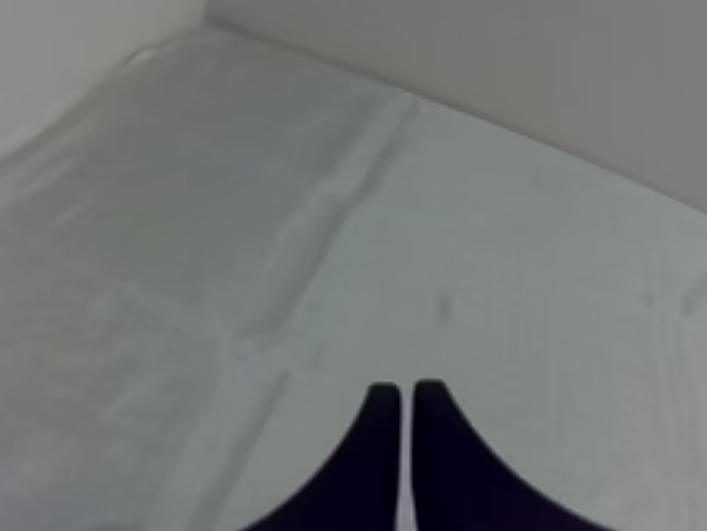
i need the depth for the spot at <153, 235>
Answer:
Roughly 40.6 cm
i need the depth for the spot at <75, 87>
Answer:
Roughly 49.9 cm
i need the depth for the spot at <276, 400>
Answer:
Roughly 32.8 cm
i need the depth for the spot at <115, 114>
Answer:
Roughly 49.5 cm
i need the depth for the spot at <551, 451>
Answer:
Roughly 33.1 cm
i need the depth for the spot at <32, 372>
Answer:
Roughly 31.3 cm
